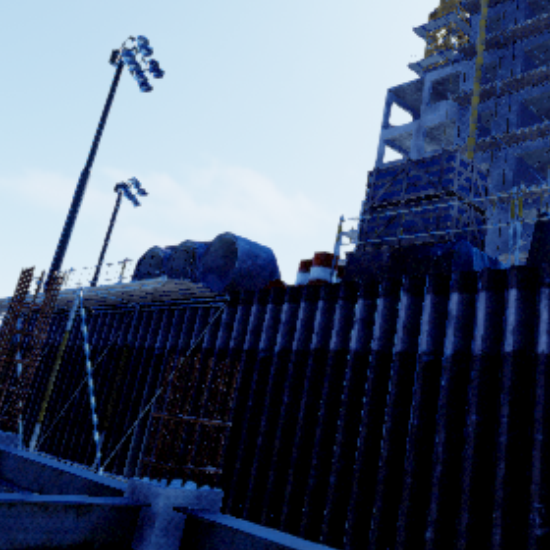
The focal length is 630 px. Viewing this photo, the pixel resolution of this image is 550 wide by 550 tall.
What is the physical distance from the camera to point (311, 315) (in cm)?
1187

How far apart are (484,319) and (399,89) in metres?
43.5

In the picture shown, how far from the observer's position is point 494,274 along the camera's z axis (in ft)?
29.0

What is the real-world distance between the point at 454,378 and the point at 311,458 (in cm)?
317

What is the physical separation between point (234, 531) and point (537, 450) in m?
4.41

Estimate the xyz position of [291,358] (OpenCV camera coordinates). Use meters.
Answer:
(0.40, 1.47, 11.78)

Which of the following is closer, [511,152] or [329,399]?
[329,399]

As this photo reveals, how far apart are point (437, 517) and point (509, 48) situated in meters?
39.3

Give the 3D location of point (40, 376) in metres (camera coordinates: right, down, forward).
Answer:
(-6.72, 2.87, 20.63)

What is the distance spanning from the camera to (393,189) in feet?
40.1

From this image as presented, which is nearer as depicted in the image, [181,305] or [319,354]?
[319,354]

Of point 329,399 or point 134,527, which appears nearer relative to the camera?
point 134,527

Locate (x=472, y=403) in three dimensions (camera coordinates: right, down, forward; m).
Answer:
(2.76, 1.75, 8.50)

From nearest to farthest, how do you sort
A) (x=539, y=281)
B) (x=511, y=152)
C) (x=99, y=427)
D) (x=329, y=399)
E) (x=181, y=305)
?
(x=539, y=281) → (x=329, y=399) → (x=181, y=305) → (x=99, y=427) → (x=511, y=152)

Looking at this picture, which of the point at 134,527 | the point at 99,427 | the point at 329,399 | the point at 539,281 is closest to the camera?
the point at 134,527

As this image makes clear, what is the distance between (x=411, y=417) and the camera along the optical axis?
9319 mm

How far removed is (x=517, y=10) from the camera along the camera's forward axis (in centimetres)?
4055

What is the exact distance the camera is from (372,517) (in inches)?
375

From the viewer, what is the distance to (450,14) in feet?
197

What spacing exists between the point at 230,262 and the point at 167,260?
2010mm

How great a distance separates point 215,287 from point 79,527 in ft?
36.3

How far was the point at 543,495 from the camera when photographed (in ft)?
24.4

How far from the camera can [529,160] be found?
128 ft
